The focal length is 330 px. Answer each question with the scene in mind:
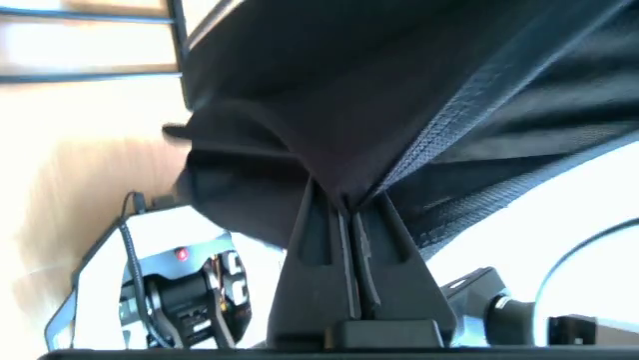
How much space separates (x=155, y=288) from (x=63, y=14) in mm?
786

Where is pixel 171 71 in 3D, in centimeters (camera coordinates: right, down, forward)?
(-47.2, -35.2, 106.1)

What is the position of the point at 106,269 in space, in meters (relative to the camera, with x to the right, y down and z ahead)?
(-0.496, 0.213, 0.767)

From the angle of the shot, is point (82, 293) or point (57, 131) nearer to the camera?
point (82, 293)

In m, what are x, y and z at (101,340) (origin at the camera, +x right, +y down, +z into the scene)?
(-0.507, 0.380, 0.763)

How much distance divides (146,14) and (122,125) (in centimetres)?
35.2

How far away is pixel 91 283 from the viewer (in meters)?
0.74

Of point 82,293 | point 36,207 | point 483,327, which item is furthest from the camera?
point 36,207

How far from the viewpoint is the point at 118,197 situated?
39.46 inches

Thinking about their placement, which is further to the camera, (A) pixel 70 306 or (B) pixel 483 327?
(A) pixel 70 306

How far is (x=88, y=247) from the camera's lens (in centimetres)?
95.8

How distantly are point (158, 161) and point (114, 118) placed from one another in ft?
0.58

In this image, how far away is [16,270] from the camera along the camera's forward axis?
0.86 meters

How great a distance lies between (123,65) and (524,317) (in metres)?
1.16

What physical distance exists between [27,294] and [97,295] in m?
0.30

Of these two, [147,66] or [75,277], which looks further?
[147,66]

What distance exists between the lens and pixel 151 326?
2.719 ft

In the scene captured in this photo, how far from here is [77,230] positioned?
94.1 cm

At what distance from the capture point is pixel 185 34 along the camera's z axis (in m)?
1.06

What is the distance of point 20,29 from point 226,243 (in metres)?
0.77

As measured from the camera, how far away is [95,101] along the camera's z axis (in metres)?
0.95

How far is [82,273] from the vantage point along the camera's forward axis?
0.73m

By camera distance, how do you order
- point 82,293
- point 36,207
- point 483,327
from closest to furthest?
point 483,327 → point 82,293 → point 36,207
